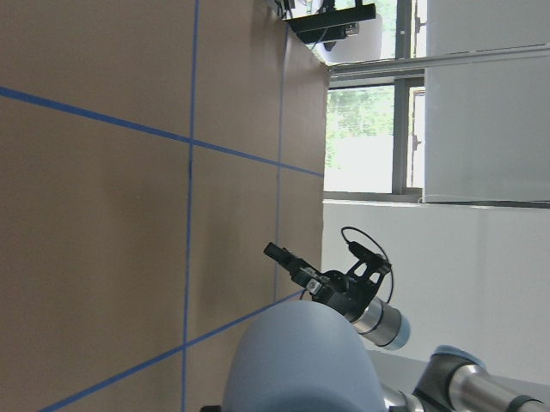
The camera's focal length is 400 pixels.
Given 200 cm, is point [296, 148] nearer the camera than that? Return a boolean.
true

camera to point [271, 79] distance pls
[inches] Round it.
40 in

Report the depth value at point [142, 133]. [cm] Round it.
65 cm

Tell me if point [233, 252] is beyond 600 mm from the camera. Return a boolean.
true

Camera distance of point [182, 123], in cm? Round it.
73 cm

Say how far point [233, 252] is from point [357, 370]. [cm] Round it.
67 cm

